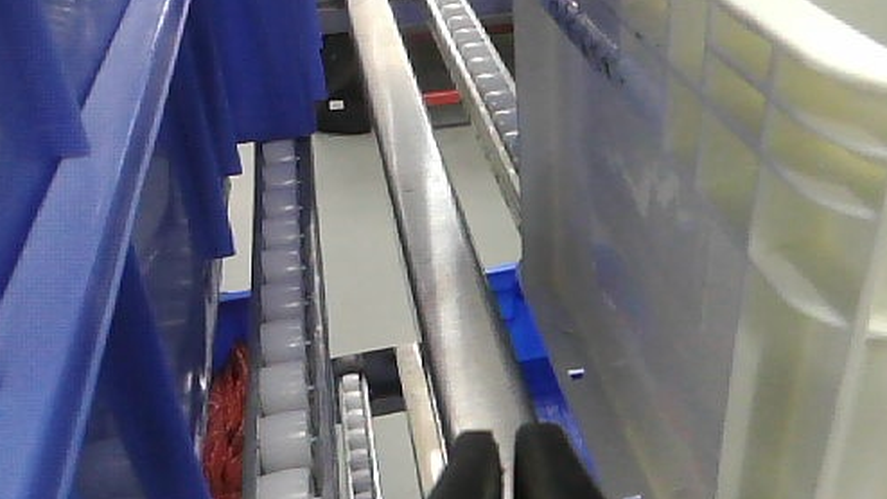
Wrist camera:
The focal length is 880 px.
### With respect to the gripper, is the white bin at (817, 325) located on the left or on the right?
right

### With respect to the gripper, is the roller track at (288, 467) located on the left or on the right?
left

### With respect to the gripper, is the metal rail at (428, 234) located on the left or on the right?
left

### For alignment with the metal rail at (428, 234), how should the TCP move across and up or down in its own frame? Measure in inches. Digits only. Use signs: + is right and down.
-1.3, 2.9

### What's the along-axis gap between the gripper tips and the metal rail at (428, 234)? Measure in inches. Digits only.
12.1

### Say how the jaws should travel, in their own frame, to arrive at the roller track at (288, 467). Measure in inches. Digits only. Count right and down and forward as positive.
-3.6, 6.0, 9.0

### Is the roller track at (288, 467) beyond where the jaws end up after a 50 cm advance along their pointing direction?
no

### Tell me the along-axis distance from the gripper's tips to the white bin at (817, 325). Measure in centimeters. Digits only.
7.4

